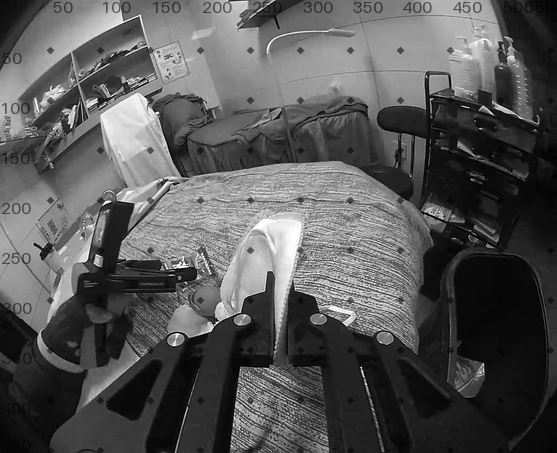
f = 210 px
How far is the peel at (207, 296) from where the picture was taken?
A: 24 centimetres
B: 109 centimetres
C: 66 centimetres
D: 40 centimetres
A
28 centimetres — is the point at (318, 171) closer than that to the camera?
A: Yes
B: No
B
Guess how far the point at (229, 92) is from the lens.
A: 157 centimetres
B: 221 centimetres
B
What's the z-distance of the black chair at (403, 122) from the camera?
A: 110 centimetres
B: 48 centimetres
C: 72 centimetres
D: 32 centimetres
C
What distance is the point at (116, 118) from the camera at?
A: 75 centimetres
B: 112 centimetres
B
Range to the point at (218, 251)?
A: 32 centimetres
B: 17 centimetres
A
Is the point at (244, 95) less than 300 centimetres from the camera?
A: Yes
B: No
A
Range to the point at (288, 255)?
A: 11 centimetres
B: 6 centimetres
A
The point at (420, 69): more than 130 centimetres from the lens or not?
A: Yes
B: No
B
